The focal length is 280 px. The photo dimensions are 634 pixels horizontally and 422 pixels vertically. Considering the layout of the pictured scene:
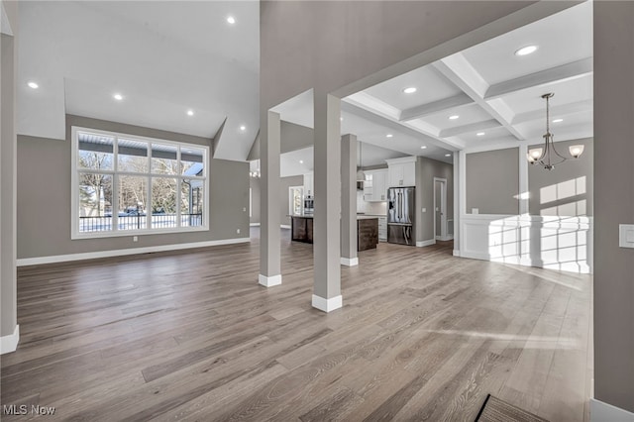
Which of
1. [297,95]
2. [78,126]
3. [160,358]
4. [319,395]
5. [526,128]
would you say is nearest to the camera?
[319,395]

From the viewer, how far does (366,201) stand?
10.0 meters

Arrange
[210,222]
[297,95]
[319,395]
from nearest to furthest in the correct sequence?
[319,395]
[297,95]
[210,222]

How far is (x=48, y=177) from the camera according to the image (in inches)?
227

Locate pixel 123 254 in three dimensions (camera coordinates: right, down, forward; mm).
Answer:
(-4670, 1039, 6637)

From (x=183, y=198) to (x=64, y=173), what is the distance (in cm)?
258

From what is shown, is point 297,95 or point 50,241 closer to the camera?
point 297,95

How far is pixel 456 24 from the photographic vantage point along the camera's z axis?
1.96 m

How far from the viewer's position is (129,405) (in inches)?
65.4

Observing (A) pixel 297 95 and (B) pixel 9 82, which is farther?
(A) pixel 297 95

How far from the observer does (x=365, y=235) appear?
7.41 metres

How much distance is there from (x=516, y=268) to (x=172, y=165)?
853 centimetres

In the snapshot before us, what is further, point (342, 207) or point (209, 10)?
point (342, 207)

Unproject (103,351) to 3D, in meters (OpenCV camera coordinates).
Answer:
(-1.78, 1.17, 2.29)

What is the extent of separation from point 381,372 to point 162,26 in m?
5.70

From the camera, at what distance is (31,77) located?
468 cm

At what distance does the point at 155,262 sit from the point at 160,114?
3563 millimetres

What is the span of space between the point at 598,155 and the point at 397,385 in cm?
180

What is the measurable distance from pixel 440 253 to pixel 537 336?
14.7ft

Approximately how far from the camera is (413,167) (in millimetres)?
8266

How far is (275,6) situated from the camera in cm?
375

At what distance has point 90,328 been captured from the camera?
2.71 meters

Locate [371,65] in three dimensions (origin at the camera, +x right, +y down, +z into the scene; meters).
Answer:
(0.51, -1.35, 2.55)
